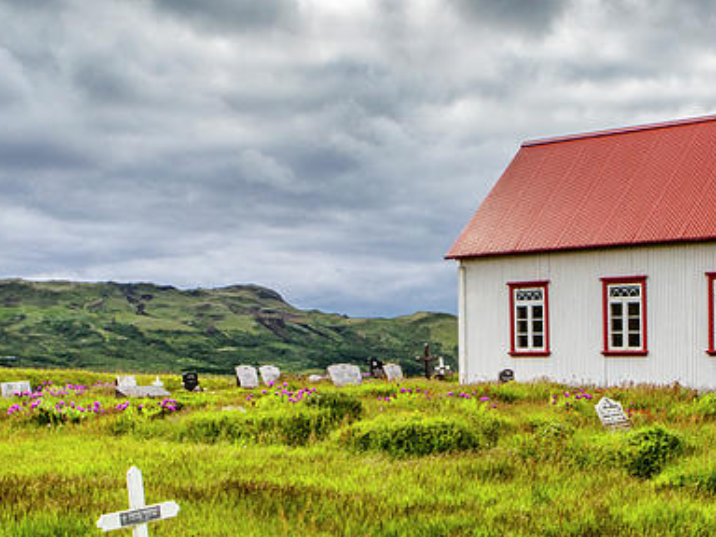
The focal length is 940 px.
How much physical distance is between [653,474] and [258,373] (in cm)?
2041

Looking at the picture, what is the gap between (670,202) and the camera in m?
26.5

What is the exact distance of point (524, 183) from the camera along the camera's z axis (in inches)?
1241

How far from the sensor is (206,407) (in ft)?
73.3

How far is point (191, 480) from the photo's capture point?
1300cm

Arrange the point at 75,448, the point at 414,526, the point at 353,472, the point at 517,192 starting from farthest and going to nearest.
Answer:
the point at 517,192
the point at 75,448
the point at 353,472
the point at 414,526

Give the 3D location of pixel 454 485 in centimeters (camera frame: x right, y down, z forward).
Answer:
(122, 276, 1179)

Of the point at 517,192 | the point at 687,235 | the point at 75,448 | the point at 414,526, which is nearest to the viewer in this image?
the point at 414,526

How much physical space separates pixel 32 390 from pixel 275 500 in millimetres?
18752

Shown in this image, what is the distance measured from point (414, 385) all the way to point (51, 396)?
9.56 m

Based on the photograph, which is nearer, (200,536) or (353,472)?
(200,536)

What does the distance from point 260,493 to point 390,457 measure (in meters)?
3.95

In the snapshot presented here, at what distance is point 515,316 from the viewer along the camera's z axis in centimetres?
2903

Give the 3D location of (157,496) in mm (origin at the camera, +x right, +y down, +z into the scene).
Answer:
(-2389, 2787, 11817)

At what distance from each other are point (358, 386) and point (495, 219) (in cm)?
812

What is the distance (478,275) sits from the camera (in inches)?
1185

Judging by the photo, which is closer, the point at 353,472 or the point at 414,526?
the point at 414,526

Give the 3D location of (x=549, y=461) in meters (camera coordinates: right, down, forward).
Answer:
(2.83, 2.86, 13.59)

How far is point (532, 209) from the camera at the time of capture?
2999 centimetres

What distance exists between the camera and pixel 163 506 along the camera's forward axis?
7767mm

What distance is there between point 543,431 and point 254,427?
565 cm

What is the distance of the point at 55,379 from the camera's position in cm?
3211

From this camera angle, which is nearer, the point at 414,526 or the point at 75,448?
the point at 414,526
